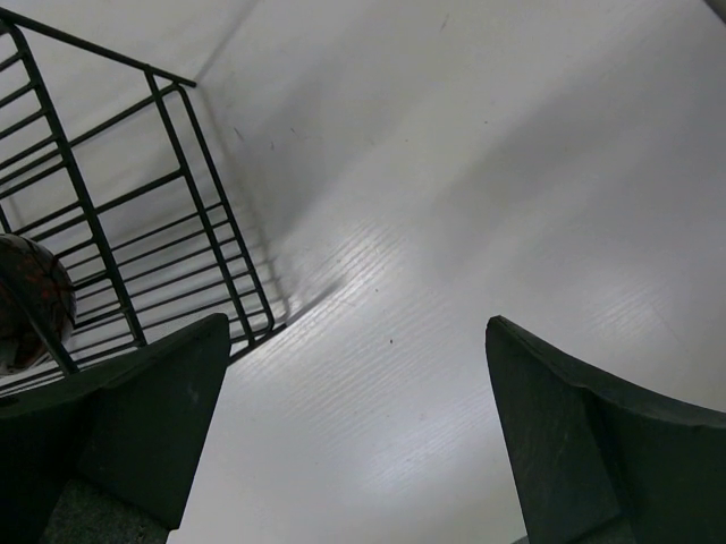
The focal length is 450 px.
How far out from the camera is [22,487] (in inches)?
2.49

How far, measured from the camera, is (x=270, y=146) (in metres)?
0.324

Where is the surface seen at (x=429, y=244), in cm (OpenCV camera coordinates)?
(3.9, -1.7, 31.0)

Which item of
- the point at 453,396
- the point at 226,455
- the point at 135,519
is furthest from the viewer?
the point at 226,455

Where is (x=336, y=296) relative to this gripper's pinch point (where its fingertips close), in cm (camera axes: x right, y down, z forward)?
(-2.1, 0.1, 18.3)

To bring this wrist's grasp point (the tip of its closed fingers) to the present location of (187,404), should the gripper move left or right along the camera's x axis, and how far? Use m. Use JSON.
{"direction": "left", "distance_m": 0.043}

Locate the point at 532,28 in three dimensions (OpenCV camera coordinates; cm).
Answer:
(9.9, -14.9, 27.3)

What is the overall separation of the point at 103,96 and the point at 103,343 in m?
0.207

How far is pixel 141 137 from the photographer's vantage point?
34.6 centimetres

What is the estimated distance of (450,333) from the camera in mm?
318

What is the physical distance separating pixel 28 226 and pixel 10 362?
25.1 centimetres

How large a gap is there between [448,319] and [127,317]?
201mm

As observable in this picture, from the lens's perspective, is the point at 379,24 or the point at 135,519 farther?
the point at 379,24

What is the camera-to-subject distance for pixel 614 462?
2.75 inches

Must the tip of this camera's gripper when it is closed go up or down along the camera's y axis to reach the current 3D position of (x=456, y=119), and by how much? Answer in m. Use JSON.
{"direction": "up", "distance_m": 0.117}

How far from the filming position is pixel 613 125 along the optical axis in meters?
0.272

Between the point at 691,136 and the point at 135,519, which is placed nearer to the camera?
the point at 135,519

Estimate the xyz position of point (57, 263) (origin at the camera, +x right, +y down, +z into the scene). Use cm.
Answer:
(-15.3, -0.3, 21.4)

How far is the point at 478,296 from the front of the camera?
30.9 cm

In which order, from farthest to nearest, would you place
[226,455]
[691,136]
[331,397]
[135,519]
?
[226,455] > [331,397] > [691,136] > [135,519]

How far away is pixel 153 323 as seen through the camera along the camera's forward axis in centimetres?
37.2

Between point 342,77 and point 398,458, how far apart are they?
0.284 meters

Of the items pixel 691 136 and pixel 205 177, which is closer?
pixel 691 136

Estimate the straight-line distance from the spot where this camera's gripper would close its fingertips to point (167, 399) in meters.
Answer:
0.062

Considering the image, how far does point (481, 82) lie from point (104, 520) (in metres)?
0.289

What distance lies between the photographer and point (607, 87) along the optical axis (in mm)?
269

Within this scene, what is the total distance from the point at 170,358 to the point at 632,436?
9.7 centimetres
